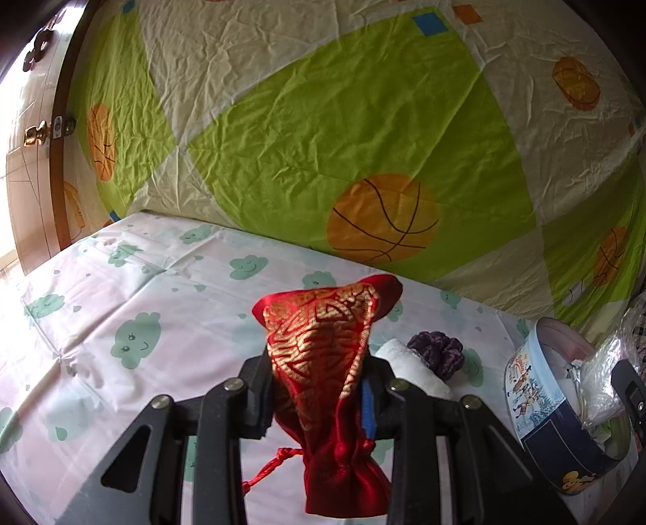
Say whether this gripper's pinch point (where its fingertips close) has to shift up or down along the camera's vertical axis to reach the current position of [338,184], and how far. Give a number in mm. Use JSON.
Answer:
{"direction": "up", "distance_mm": 150}

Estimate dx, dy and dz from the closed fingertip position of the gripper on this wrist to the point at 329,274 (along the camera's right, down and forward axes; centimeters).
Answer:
(1.9, -3.8, 21.1)

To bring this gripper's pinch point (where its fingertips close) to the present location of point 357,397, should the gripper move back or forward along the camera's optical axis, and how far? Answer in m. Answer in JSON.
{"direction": "back", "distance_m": 0.047}

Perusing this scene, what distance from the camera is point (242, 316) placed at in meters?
0.234

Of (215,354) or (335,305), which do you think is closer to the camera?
(335,305)

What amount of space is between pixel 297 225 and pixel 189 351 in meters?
0.224

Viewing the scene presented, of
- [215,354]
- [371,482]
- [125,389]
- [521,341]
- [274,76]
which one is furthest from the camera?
[521,341]

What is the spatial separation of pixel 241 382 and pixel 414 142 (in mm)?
296

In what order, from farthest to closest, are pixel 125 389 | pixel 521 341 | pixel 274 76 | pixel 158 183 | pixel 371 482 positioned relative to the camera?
pixel 158 183
pixel 521 341
pixel 274 76
pixel 125 389
pixel 371 482

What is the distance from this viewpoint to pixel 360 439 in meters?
0.077

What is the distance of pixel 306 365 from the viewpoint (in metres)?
0.085

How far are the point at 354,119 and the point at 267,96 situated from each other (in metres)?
0.114

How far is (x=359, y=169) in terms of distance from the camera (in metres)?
0.278

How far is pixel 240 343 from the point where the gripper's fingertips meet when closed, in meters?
0.102

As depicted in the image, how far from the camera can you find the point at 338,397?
8.3 centimetres

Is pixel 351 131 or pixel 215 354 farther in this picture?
pixel 351 131

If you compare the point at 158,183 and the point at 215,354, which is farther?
the point at 158,183

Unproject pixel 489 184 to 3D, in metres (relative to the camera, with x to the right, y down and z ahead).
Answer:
(0.228, -0.120, 0.250)

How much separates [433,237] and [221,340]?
294 millimetres

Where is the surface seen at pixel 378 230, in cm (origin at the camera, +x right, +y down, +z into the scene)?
(8.4, -6.1, 32.1)

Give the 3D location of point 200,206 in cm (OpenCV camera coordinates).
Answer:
(-18.6, -11.2, 35.4)

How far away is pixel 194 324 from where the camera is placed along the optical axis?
207 mm

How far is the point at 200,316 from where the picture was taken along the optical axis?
0.715 feet

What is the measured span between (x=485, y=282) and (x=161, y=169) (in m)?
0.572

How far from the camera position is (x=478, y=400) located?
0.062 metres

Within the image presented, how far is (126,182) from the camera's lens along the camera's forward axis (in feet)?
1.114

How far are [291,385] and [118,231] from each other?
41.2 centimetres
